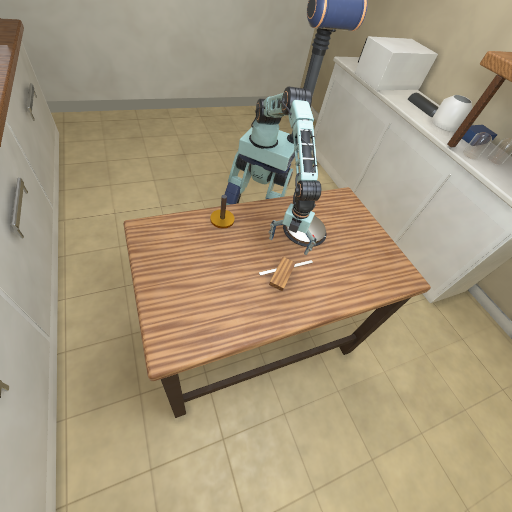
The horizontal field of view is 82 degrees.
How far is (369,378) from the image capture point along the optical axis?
1.845m

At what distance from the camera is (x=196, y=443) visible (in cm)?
150.6

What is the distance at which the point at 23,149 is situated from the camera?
1817mm

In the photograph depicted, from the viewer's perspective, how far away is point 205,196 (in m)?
2.659

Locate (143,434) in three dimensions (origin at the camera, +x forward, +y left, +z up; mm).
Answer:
(1497, 573, -910)

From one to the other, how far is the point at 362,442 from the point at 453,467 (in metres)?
0.511

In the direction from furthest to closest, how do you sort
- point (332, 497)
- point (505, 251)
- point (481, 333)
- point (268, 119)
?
point (481, 333) > point (505, 251) > point (332, 497) > point (268, 119)

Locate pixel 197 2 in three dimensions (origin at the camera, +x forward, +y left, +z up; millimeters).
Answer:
(3043, 606, 2626)

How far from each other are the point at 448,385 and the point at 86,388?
2.179 meters

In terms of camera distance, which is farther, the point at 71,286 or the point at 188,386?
the point at 71,286

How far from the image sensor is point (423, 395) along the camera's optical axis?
71.96 inches

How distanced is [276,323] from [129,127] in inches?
118.43

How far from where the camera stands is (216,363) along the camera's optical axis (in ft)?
5.795

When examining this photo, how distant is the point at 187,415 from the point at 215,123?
306.7cm

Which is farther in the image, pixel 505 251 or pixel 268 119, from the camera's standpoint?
pixel 505 251

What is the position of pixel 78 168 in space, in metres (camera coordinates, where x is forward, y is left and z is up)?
(2.645, 1.598, 0.788)

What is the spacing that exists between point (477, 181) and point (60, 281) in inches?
106.92

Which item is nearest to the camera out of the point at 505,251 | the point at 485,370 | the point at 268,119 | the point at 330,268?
the point at 330,268

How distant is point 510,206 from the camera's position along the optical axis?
163.2 cm

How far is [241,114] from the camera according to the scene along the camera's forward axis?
145.01 inches

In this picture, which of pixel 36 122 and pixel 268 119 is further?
pixel 36 122

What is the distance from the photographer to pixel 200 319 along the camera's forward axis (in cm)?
103.8

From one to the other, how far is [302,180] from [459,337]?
196.5cm
